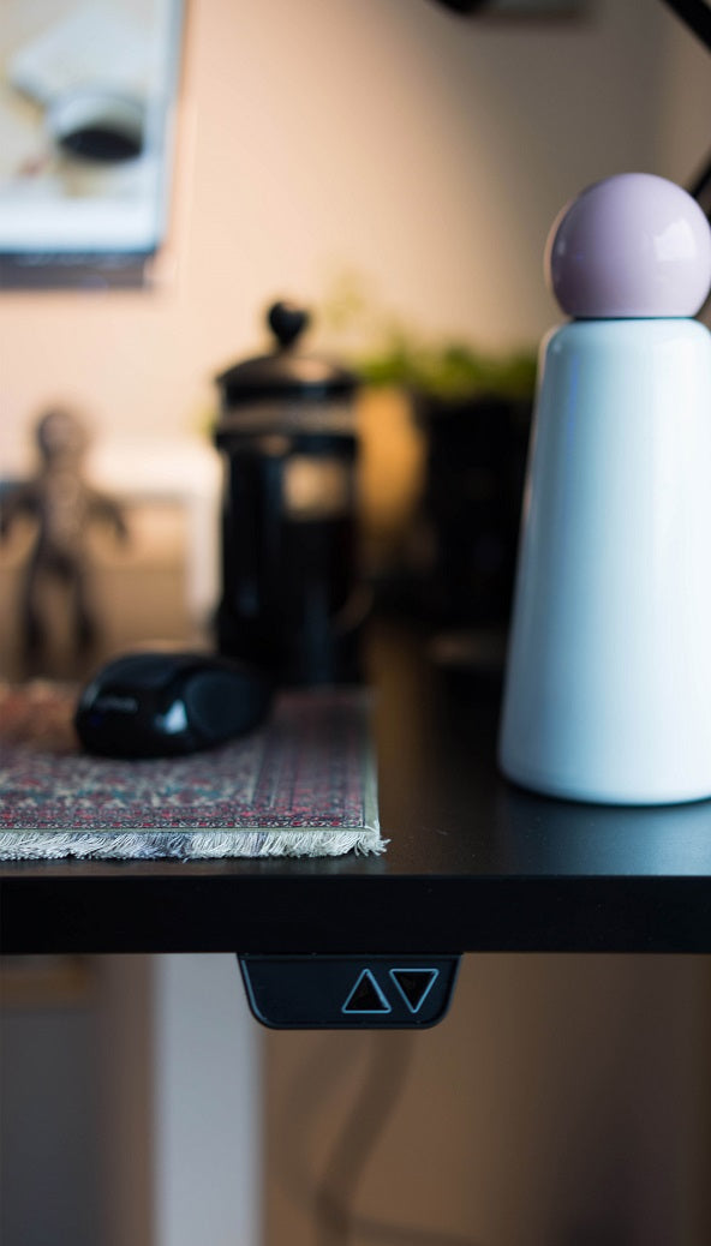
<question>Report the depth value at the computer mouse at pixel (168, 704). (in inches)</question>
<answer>32.1</answer>
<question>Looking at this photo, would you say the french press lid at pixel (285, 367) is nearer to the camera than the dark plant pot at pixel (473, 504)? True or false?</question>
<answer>True</answer>
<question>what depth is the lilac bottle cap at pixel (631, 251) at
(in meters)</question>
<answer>0.739</answer>
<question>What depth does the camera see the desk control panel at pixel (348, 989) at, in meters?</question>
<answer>0.694</answer>
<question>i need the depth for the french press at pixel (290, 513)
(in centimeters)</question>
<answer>103.4</answer>
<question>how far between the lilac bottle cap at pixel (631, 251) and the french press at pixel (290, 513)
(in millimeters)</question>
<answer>339</answer>
